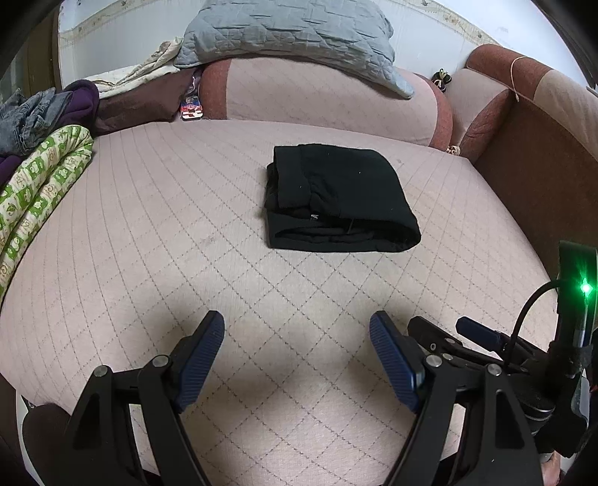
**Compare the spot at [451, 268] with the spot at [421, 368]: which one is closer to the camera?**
spot at [421, 368]

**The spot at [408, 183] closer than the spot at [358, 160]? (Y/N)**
N

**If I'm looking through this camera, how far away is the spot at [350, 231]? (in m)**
0.262

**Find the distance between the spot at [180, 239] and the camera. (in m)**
0.253

